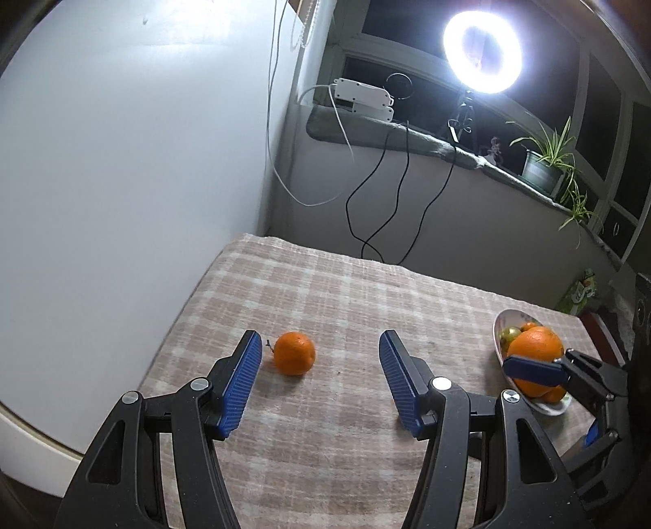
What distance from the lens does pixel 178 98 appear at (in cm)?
14.2

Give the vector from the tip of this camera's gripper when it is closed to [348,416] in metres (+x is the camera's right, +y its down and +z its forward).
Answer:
(0.023, 0.086, 0.050)

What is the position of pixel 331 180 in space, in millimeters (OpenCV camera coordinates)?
(24, -209, 553)

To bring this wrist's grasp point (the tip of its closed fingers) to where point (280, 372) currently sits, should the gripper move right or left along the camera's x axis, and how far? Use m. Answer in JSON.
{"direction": "left", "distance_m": 0.035}

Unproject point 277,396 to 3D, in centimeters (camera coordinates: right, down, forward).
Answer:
(-3.6, 10.3, 18.5)

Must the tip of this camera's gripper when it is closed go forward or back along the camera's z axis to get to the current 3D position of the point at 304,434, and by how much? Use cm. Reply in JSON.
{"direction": "forward", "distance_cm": 3.2}

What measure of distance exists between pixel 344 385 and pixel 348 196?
1.490 feet

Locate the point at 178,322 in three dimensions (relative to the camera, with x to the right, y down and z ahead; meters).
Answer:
(-0.146, 0.053, 0.222)

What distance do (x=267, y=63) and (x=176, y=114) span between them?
22.7 centimetres

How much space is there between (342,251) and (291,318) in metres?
0.41

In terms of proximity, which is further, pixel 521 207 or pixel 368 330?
pixel 521 207

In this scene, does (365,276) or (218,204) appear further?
(365,276)

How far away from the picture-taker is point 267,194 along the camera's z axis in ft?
1.74

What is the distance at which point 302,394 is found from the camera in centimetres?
19.1

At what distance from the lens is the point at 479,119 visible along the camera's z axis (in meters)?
0.97

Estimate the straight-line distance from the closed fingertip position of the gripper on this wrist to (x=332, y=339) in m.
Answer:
0.12

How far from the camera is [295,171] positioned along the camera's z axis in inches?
22.18

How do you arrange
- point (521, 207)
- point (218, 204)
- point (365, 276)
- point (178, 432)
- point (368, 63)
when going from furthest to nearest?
point (368, 63), point (521, 207), point (365, 276), point (218, 204), point (178, 432)

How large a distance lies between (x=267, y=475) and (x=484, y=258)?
74.8 cm

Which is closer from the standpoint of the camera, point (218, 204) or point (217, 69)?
point (217, 69)

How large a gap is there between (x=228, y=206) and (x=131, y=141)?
0.22 meters

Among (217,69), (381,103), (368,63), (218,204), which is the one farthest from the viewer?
(368,63)

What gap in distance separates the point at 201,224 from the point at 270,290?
0.369ft

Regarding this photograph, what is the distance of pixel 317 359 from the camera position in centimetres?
22.4

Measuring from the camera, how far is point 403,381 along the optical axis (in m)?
0.08

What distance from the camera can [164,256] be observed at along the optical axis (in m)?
0.20

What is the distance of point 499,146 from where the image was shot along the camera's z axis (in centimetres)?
98.5
